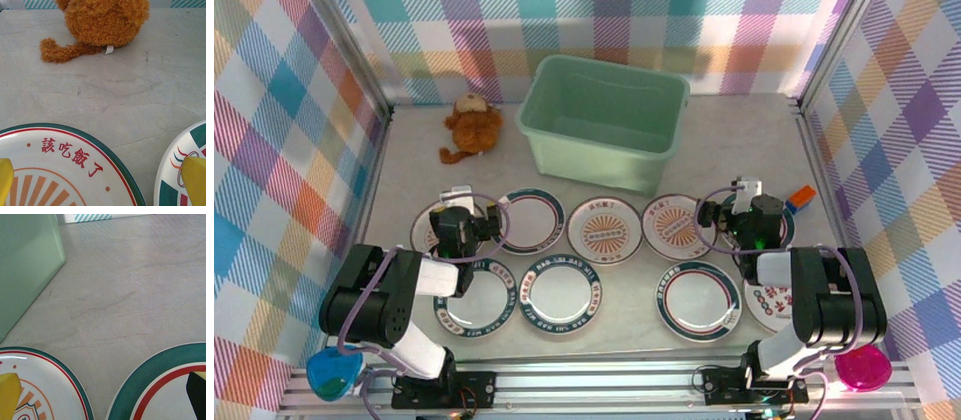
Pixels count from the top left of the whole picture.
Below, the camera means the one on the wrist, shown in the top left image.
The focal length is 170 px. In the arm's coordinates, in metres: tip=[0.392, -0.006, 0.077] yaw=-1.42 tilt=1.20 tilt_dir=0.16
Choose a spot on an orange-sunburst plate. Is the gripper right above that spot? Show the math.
Orange-sunburst plate: pixel (58, 171)
Spot straight below the gripper: (97, 195)
Offset right in the image ≈ -0.033 m
Offset up in the image ≈ 0.019 m
Image right, in the arm's axes = (cos(yaw), sin(yaw)) = (cos(-1.42), sin(-1.42)) = (0.150, -0.989)
Image up, in the arm's axes = (-sin(yaw), cos(yaw)) = (0.989, 0.150)
Move = offset right · image right + offset up · image up = -0.033 · (0.150, -0.989) + 0.019 · (0.989, 0.150) = (0.014, 0.035) m
Goal = tip + move = (0.392, -0.006) + (0.014, 0.035) = (0.406, 0.029) m
Distance to move = √(0.014² + 0.035²) = 0.038 m
Lined up (within 0.02 m)? 0.038 ≥ 0.02, so no
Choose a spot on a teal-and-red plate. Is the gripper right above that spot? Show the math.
Teal-and-red plate: pixel (202, 148)
Spot straight below the gripper: (97, 195)
Offset right in the image ≈ 0.093 m
Offset up in the image ≈ 0.032 m
Image right, in the arm's axes = (cos(yaw), sin(yaw)) = (cos(-1.42), sin(-1.42)) = (0.150, -0.989)
Image up, in the arm's axes = (-sin(yaw), cos(yaw)) = (0.989, 0.150)
Move = offset right · image right + offset up · image up = 0.093 · (0.150, -0.989) + 0.032 · (0.989, 0.150) = (0.046, -0.087) m
Goal = tip + move = (0.392, -0.006) + (0.046, -0.087) = (0.438, -0.093) m
Distance to move = √(0.046² + (-0.087)²) = 0.098 m
Lined up (within 0.02 m)? 0.098 ≥ 0.02, so no
